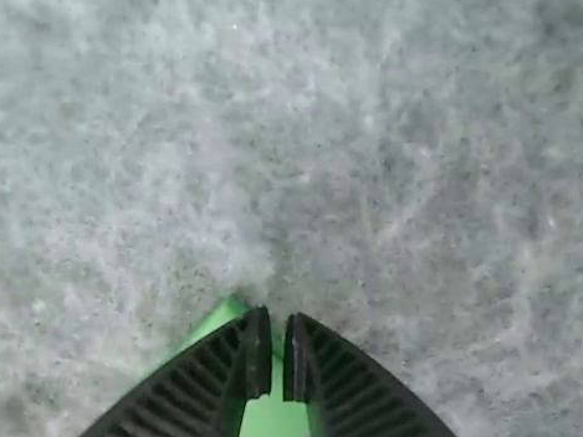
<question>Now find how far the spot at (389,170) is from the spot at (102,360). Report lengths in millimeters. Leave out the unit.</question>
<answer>80</answer>
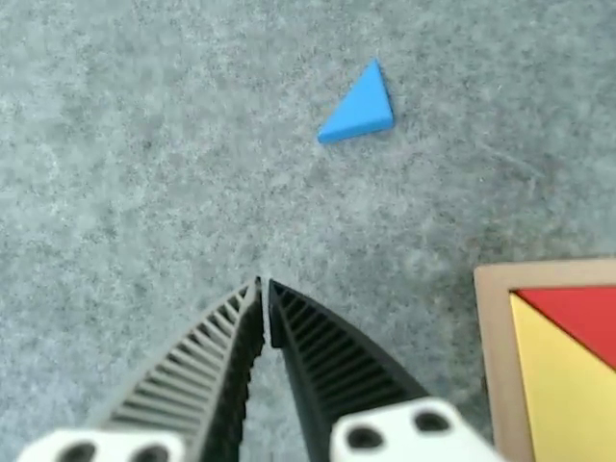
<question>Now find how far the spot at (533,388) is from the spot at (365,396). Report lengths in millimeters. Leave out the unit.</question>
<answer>95</answer>
